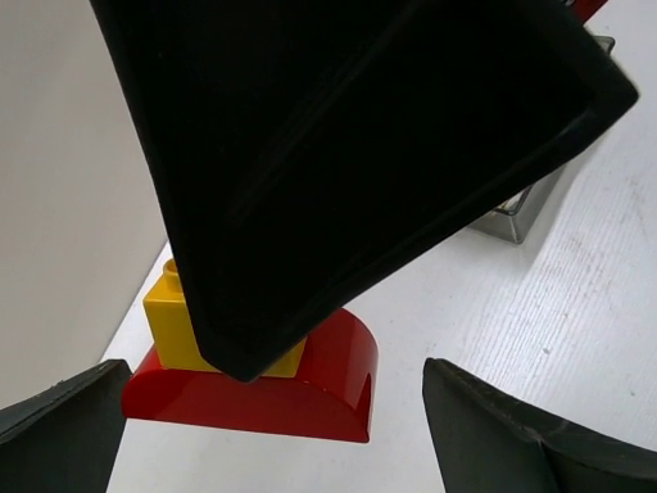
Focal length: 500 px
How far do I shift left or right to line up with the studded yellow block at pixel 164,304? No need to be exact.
2cm left, roughly.

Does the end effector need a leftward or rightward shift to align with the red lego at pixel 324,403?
Looks like right.

